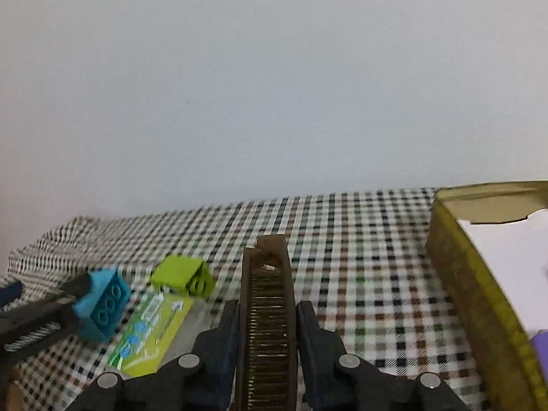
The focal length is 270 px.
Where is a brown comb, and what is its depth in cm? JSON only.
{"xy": [268, 332], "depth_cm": 10.0}
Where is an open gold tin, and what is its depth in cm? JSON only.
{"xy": [484, 315], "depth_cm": 11.2}
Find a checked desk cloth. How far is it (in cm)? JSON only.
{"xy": [351, 244], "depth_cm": 23.2}
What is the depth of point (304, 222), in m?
0.27
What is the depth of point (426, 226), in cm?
22.9
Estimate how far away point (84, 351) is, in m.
0.19
